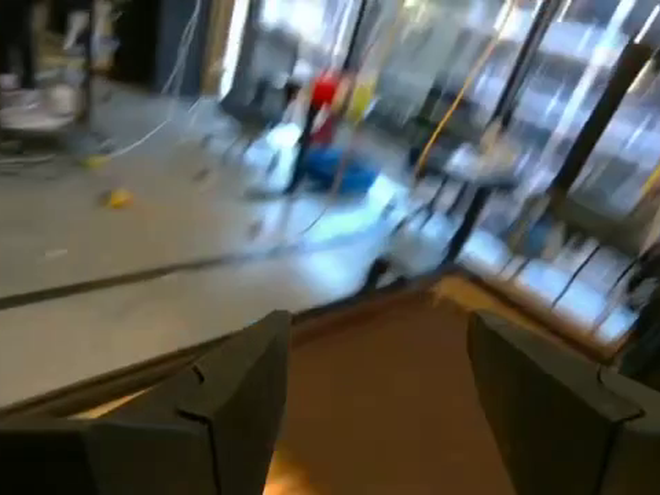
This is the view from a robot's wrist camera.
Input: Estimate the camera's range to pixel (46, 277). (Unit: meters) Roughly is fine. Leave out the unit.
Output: 1.76
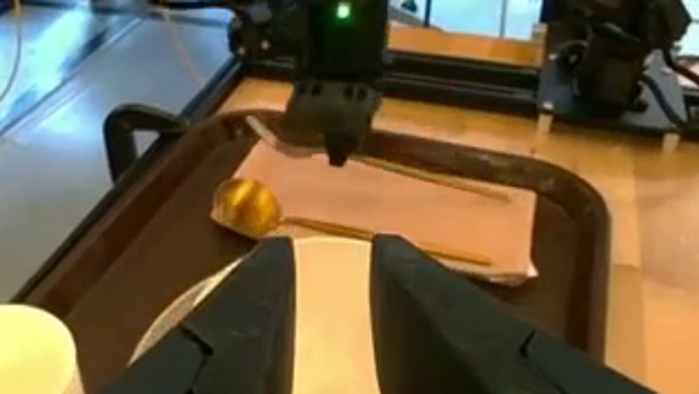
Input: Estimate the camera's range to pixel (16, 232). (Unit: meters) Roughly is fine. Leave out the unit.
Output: 1.78
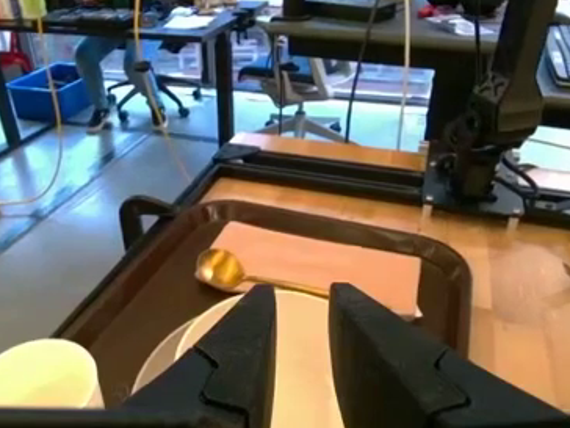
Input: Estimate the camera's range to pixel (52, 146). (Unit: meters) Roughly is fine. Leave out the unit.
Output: 2.78
